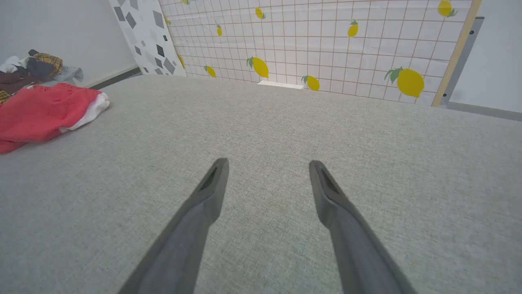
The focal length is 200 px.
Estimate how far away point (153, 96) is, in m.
0.377
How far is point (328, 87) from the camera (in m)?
0.735
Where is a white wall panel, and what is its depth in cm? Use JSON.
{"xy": [326, 36], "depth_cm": 64.3}
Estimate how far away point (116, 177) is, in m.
0.207
